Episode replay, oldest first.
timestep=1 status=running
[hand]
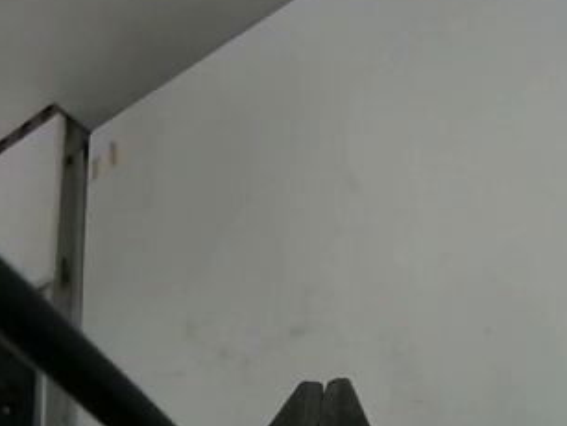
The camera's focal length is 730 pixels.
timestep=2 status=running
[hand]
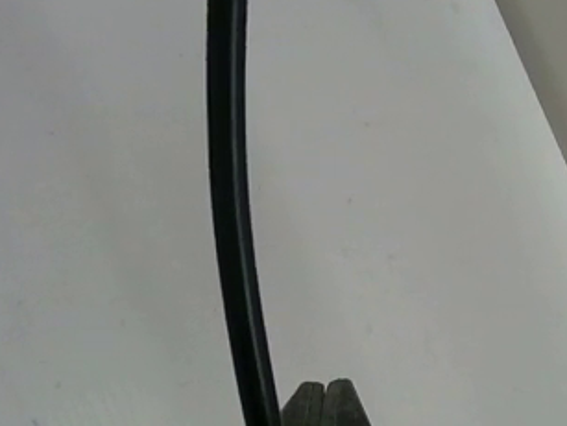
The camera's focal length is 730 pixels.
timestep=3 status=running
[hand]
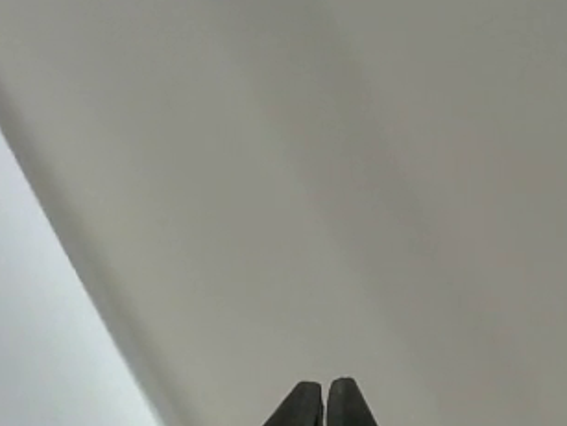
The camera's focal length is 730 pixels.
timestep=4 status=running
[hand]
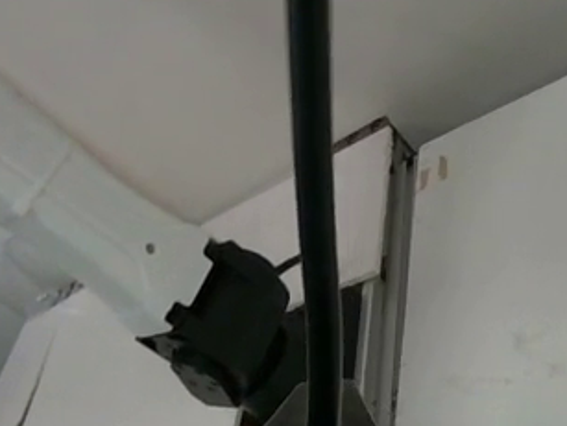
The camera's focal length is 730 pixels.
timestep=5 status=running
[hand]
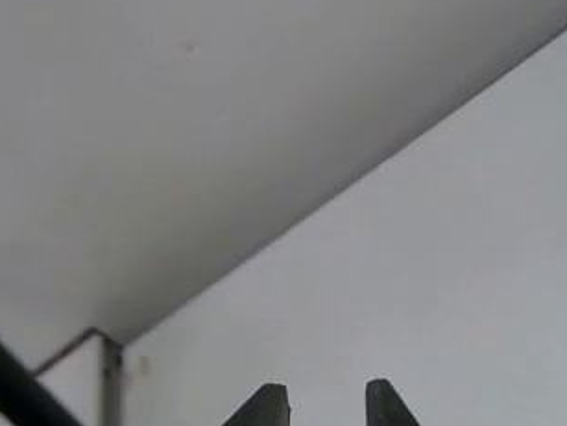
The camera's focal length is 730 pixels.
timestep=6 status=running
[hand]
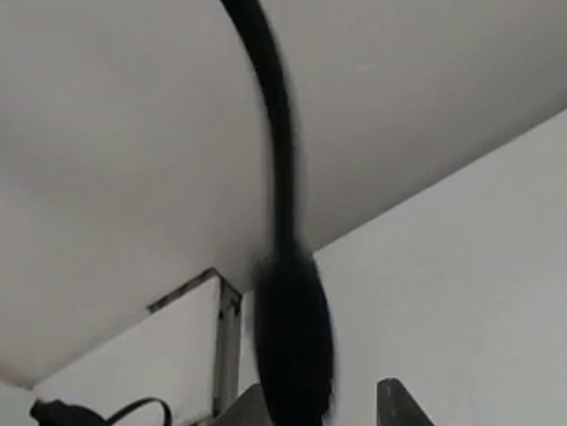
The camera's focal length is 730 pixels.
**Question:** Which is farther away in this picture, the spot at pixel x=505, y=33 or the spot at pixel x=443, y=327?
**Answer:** the spot at pixel x=505, y=33

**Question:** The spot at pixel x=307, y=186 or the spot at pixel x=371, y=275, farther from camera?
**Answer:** the spot at pixel x=307, y=186

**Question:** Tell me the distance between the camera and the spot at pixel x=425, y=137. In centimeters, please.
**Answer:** 72.5 centimetres

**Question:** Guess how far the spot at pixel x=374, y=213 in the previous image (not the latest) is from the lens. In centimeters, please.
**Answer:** 62.6 centimetres

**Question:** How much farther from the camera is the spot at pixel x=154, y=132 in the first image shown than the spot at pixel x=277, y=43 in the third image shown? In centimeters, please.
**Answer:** 8.1 centimetres

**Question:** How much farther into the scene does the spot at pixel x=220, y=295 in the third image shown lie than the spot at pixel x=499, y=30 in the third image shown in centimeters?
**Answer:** 13.5 centimetres

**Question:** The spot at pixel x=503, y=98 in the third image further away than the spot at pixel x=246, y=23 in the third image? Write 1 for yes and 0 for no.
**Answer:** 0

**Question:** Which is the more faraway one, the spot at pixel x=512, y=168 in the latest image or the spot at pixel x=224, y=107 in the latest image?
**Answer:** the spot at pixel x=224, y=107 in the latest image

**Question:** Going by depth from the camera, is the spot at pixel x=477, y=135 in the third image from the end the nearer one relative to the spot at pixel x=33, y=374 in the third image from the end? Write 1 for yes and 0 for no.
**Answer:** 1

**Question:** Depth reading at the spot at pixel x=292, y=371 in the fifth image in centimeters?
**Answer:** 55.2 centimetres

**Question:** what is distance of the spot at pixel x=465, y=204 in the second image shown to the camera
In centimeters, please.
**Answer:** 51.0 centimetres

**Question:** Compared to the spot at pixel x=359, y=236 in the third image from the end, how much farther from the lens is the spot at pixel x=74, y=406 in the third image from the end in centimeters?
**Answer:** 16.1 centimetres

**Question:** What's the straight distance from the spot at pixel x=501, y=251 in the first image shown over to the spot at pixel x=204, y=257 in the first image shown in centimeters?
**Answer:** 19.6 centimetres

